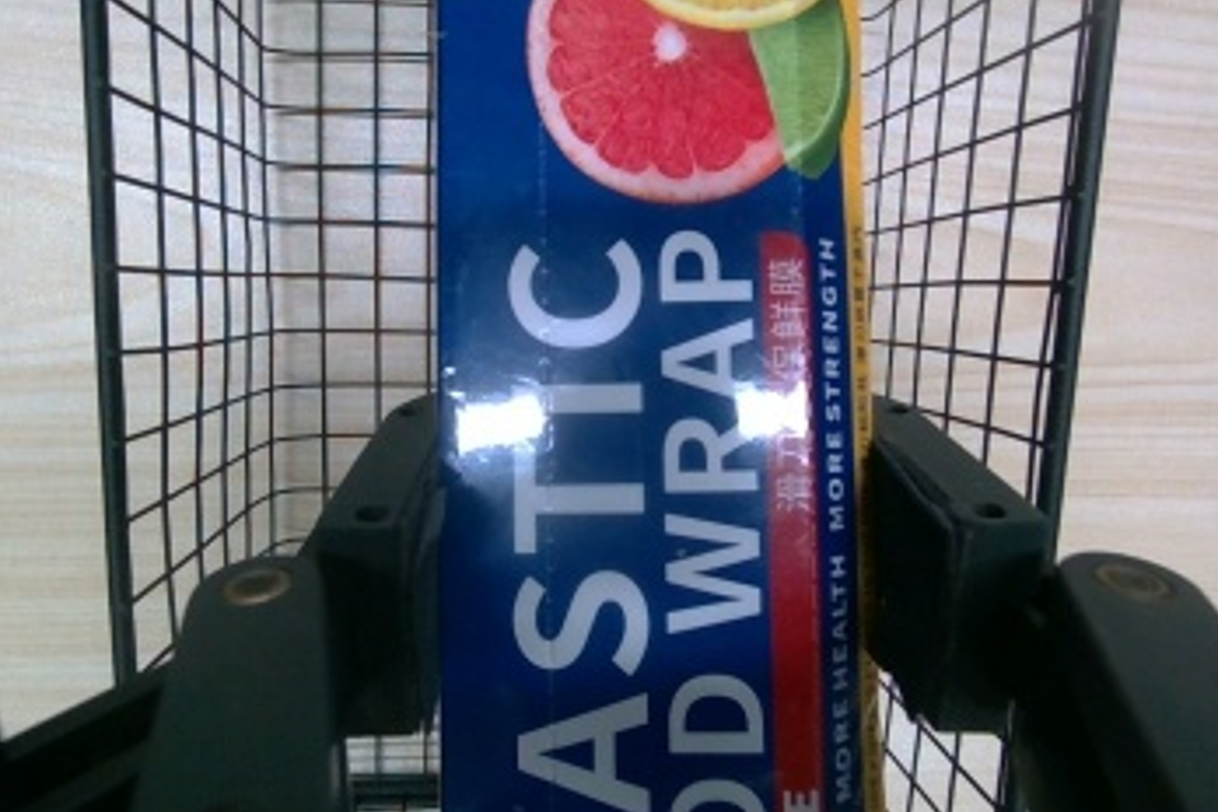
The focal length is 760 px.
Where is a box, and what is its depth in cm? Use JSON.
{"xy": [652, 379], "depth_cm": 7.5}
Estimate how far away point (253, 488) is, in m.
0.186
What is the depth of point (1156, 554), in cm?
21.7
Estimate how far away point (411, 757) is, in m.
0.208
